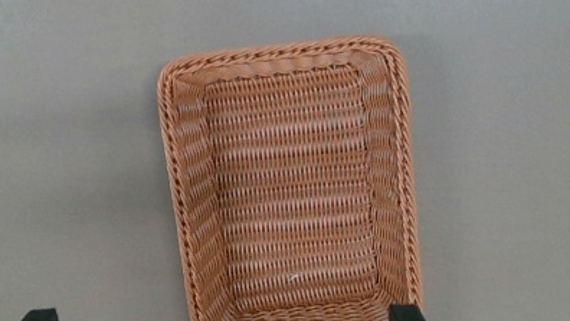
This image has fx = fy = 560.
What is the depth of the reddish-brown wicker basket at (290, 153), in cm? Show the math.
True size: about 24.0 cm
Edge pixels: (177, 217), (413, 191)
Apparent size = sqrt((413 - 177)^2 + (217 - 191)^2) = 237 px
Depth = focal length * true size / apparent size = 560 * 24.0 / 237 = 56.7 cm
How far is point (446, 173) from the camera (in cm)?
60.6
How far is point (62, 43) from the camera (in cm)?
61.0
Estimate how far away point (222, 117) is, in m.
0.61
